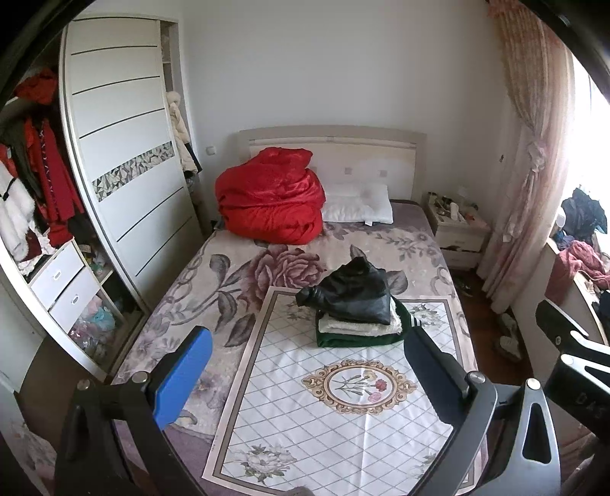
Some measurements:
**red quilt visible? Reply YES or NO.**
YES

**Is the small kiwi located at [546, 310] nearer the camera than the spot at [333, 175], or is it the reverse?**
There isn't a small kiwi in this view.

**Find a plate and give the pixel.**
I don't see a plate.

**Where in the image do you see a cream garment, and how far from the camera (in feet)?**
[358, 327], 2.6 feet

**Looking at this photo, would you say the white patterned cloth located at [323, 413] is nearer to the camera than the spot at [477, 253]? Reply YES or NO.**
YES

